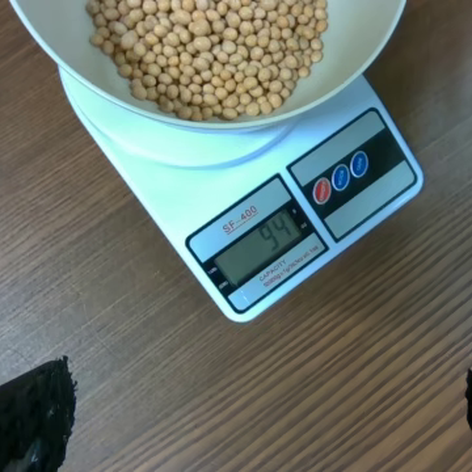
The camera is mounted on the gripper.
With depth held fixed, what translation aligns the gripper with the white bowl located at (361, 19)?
40 millimeters to the right, 77 millimeters up
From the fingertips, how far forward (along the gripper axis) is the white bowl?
164 millimeters
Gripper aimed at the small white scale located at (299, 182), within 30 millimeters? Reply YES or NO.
YES
